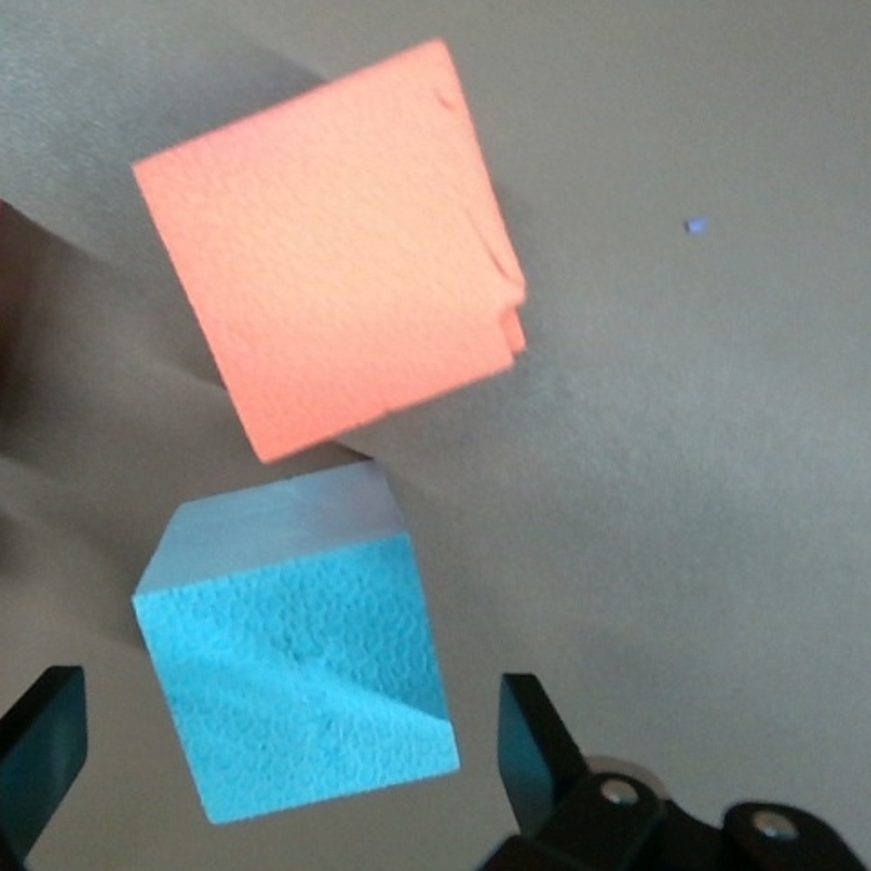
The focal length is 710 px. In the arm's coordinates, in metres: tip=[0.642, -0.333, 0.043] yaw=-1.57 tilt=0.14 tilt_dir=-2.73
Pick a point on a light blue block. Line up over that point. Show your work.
Light blue block: pixel (298, 663)
Where the gripper would land: (293, 709)
Offset right in the picture ~ 0.002 m
Offset up in the picture ~ 0.020 m
Picture right, in the arm's axes = (cos(yaw), sin(yaw)) = (cos(-1.57), sin(-1.57)) = (0.001, -1.000)
Picture up, in the arm's axes = (-sin(yaw), cos(yaw)) = (1.000, 0.001)
Move = offset right * picture right + offset up * picture up = 0.002 * (0.001, -1.000) + 0.020 * (1.000, 0.001) = (0.020, -0.002) m
New position = tip + move = (0.642, -0.333) + (0.020, -0.002) = (0.662, -0.335) m
Length of the move = sqrt(0.020**2 + (-0.002)**2) = 0.02010 m
Lined up before moving (within 0.02 m)? 0.02010 >= 0.02, so no
